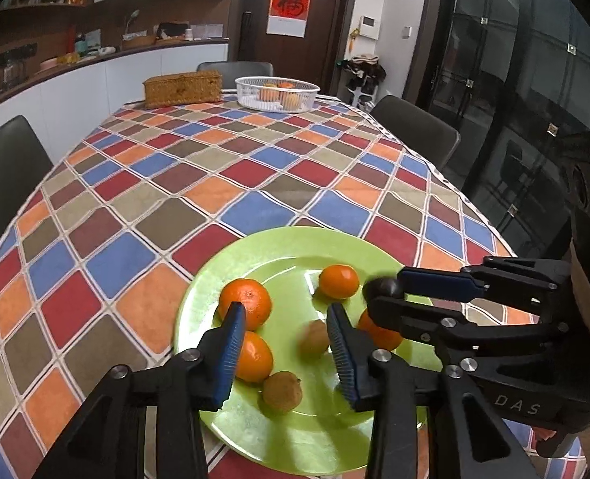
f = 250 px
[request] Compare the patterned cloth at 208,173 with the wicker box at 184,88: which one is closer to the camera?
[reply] patterned cloth
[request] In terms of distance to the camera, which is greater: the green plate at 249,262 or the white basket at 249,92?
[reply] white basket
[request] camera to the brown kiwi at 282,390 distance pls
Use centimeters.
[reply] 13.1
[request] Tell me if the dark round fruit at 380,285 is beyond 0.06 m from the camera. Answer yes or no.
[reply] yes
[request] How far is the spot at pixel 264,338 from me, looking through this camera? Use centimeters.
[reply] 17.9
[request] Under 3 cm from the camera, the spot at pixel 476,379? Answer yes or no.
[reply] no
